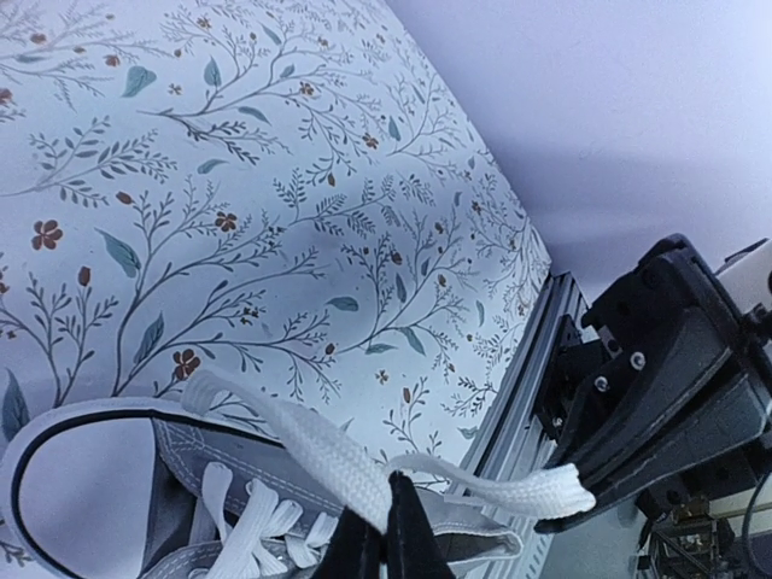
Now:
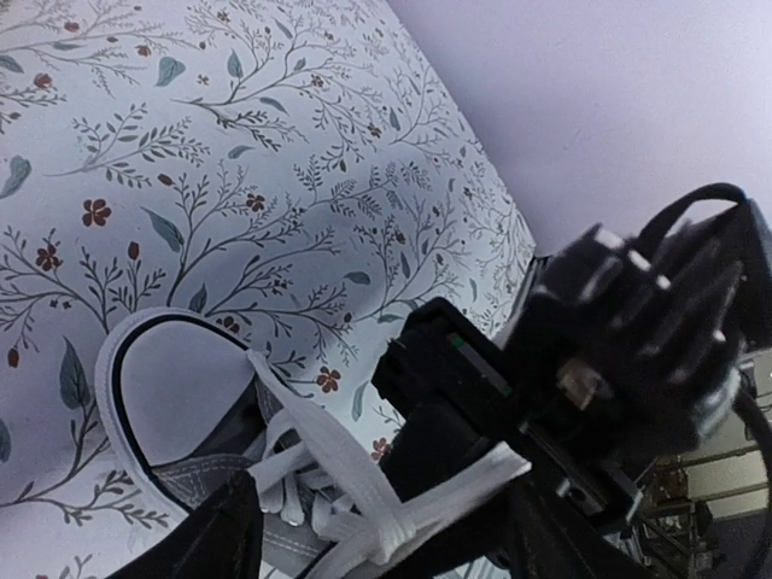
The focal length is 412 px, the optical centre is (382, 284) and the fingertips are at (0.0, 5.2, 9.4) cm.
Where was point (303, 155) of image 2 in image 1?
[285, 168]
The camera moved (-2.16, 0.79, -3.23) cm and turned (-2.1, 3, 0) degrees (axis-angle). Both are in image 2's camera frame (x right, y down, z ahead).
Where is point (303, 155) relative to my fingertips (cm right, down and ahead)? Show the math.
Match in image 1: (285, 168)
Lens distortion: small
With the camera's turn undone = (285, 168) rotated by (2.1, -3, 0) degrees = (261, 150)
Disparity in x = 261 - 303 = -42 px
Pixels from centre = 261 - 382 = -121 px
Depth = (focal length * move right - pixels from centre * move ahead) / disparity = (412 * (-2.16) - (-121) * (-3.23)) / (-42) = (-889.92 - 390.83) / (-42) = -1280.75 / (-42) = 30.5 cm
Right of the camera: about -6.1 cm
Down from the camera: about -10.0 cm
From the fingertips = (right, down, depth) - fingertips = (-6.1, -10.0, 30.5) - (0.0, 5.2, 9.4) = (-6.1, -15.2, 21.1) cm
Between the fingers? no
